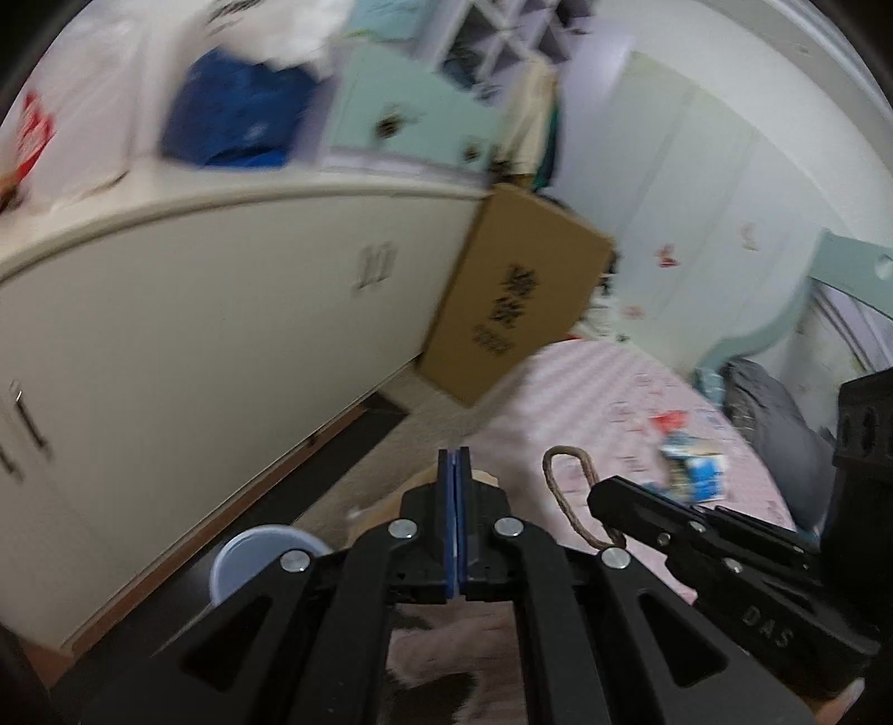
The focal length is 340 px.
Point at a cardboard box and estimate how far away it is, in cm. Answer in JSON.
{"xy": [531, 265], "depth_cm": 106.4}
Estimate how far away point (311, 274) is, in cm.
58.0
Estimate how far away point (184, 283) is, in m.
0.34
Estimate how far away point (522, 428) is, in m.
0.28
